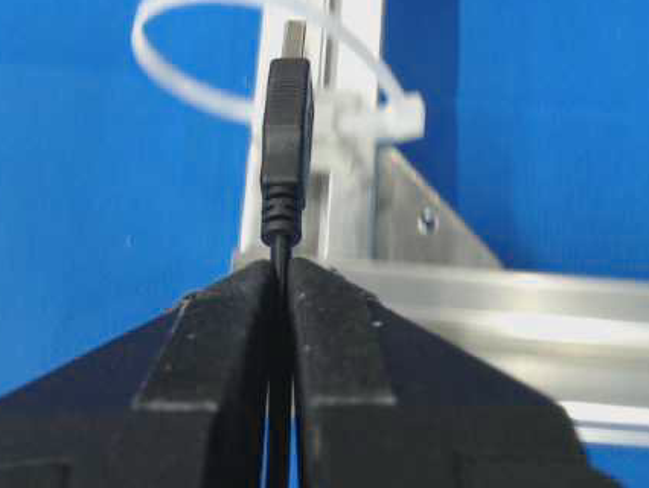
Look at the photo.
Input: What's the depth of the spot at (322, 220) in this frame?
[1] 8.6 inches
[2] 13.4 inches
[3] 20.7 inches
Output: [1] 8.6 inches
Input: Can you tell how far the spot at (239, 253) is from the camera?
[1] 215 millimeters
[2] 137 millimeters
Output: [1] 215 millimeters
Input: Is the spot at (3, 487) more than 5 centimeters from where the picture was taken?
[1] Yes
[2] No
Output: [1] Yes
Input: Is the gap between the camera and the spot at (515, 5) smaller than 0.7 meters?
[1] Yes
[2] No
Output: [1] Yes
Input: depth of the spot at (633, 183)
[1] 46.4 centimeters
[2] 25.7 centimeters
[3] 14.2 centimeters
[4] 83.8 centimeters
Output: [2] 25.7 centimeters
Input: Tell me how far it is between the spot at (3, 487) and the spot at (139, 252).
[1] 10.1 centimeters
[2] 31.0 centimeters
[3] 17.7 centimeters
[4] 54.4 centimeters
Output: [3] 17.7 centimeters
